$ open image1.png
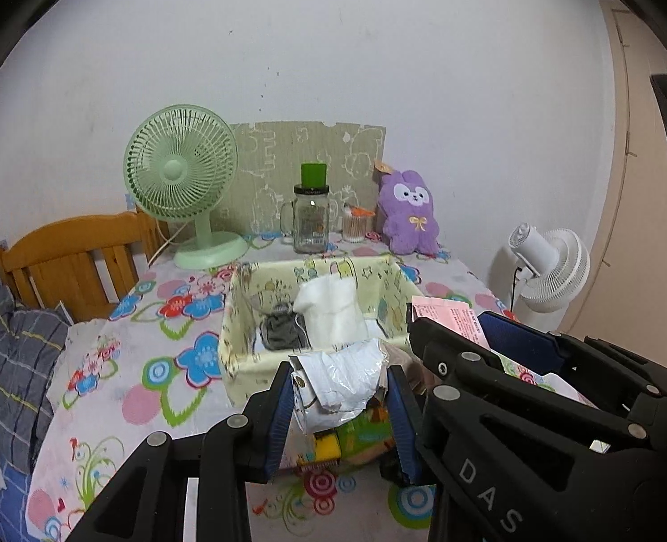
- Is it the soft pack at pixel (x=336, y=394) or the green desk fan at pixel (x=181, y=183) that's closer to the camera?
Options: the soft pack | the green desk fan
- the soft pack
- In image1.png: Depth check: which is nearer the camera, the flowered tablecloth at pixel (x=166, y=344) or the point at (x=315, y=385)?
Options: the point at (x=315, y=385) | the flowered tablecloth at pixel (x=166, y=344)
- the point at (x=315, y=385)
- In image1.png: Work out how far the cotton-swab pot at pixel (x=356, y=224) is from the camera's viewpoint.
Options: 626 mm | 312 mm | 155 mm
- 626 mm
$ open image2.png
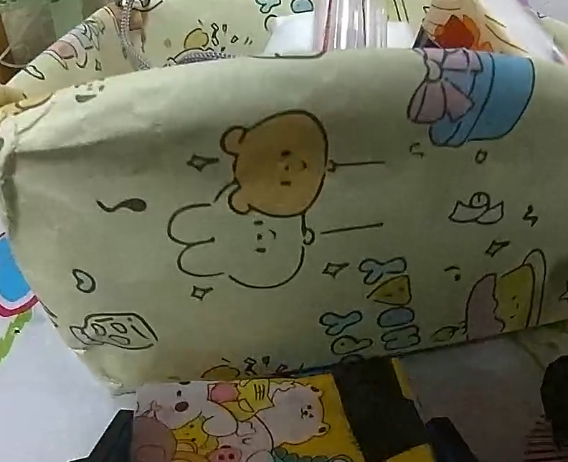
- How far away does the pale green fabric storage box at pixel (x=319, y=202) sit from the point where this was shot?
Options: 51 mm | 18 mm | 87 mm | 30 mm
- 87 mm
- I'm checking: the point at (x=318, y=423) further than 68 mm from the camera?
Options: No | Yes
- Yes
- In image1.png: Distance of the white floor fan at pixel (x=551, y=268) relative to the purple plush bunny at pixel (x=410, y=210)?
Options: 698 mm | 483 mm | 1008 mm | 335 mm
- 483 mm
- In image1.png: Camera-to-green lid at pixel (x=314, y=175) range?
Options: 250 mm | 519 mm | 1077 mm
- 519 mm
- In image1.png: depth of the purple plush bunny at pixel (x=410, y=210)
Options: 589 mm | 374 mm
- 589 mm
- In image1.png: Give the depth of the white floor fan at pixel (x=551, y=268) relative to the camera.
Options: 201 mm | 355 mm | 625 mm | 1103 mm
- 625 mm
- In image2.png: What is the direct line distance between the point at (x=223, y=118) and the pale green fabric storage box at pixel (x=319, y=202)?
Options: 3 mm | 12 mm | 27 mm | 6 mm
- 27 mm
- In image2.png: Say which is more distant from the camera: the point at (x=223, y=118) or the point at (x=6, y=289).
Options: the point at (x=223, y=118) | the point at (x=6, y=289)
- the point at (x=6, y=289)
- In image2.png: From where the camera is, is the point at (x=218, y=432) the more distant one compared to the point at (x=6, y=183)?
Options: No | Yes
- Yes
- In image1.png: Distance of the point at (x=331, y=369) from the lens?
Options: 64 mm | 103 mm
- 103 mm
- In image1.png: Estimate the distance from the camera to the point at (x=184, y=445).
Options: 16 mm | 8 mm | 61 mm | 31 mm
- 61 mm
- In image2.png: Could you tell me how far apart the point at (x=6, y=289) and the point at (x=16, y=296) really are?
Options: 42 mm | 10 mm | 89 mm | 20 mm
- 10 mm
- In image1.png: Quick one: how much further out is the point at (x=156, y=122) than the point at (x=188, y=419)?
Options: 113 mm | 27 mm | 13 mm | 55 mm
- 113 mm
